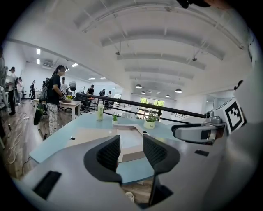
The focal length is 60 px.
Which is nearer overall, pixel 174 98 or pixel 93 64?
pixel 93 64

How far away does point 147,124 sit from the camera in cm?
67.3

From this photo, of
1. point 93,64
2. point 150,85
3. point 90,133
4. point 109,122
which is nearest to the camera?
point 90,133

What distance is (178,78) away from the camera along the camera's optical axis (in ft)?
14.411

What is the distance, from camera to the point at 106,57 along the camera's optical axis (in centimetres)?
292.3

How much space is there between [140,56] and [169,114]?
6.569m

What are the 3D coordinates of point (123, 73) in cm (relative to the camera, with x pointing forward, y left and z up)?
(501.7, 72.9, 283.4)

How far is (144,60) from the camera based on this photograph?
3.533m

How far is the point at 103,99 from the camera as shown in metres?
1.582

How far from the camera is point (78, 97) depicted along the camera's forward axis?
6.723 ft

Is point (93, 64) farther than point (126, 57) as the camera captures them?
No

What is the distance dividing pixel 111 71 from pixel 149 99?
465.0 centimetres

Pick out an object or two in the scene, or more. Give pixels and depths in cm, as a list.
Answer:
- pale paper [130, 139]: 41.1 cm

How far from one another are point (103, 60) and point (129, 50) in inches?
60.70

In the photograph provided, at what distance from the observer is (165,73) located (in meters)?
4.279

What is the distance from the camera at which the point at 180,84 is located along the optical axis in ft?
16.370

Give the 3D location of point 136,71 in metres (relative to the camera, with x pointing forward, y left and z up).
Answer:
(4.813, -0.397, 2.907)

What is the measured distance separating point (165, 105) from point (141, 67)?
460.7cm
